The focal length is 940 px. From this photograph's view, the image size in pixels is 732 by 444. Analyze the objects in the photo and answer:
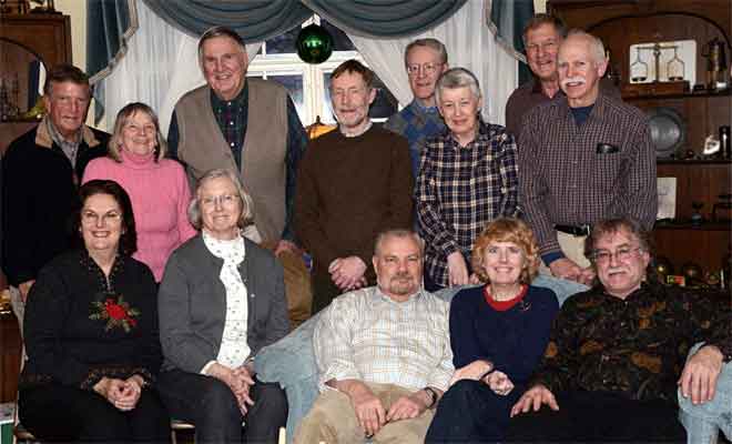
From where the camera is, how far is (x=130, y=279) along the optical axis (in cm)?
356

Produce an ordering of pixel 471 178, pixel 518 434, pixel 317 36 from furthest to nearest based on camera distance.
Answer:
pixel 317 36 > pixel 471 178 > pixel 518 434

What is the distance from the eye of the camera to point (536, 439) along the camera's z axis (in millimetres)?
3115

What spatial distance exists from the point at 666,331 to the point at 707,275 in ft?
8.29

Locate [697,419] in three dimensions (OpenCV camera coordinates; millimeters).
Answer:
(1120, 666, 3178)

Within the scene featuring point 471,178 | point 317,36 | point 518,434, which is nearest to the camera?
point 518,434

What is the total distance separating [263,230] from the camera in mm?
4188

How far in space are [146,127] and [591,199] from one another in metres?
1.83

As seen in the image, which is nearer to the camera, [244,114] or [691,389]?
[691,389]

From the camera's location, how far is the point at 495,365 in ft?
11.3

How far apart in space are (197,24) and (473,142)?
9.03 ft

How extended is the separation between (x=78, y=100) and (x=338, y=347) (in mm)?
1616

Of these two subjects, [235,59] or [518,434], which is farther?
[235,59]

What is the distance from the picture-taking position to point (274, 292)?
12.1 feet

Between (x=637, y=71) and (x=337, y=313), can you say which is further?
(x=637, y=71)

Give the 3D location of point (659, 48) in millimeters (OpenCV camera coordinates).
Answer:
(1799, -1064, 5758)

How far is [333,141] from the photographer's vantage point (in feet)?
13.0

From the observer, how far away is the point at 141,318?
11.6 feet

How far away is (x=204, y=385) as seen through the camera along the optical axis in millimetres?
3414

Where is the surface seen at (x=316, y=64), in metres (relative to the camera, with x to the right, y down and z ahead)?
(-0.33, -1.05, 6.26)

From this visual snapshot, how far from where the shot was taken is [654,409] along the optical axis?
10.4ft

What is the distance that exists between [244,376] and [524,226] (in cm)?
117

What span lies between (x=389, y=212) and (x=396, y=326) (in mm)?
581
